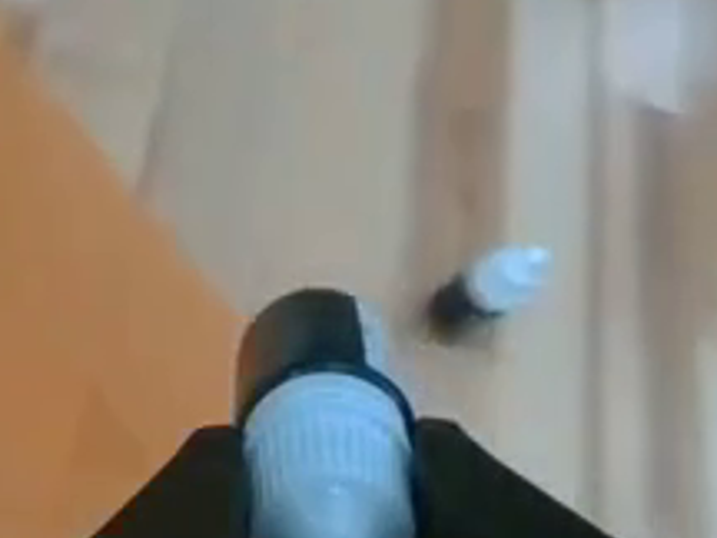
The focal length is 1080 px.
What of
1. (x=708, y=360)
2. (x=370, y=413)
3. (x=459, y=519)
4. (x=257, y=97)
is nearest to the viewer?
(x=459, y=519)

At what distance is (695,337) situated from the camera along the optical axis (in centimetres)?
42.8

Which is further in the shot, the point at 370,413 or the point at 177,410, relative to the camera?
the point at 177,410

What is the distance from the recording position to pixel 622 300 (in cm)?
41.8

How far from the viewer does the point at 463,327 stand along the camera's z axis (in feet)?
1.216

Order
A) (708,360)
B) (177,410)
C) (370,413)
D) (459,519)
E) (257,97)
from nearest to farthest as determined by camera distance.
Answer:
(459,519)
(370,413)
(177,410)
(257,97)
(708,360)

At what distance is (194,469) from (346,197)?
28.9cm

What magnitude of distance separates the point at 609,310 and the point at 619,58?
0.128m

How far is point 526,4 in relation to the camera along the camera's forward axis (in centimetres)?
46.7

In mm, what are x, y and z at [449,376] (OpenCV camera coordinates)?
(29, 36, 365)

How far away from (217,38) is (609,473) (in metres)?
0.204

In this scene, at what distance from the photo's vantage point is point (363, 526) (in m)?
0.095

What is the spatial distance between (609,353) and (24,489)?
0.219 meters

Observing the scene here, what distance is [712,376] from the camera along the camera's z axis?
422 millimetres

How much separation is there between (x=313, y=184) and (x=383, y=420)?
0.272 meters

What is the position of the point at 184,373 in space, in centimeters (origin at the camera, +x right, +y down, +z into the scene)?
(-5.3, 3.1, 31.9)

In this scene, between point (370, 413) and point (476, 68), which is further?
point (476, 68)

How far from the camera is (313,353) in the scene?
0.116 meters

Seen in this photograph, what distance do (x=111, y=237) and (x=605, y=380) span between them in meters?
0.185

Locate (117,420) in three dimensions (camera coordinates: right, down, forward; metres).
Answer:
(-0.070, 0.043, 0.303)

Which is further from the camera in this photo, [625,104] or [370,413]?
[625,104]

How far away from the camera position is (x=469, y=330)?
0.376 m

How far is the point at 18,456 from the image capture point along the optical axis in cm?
28.5
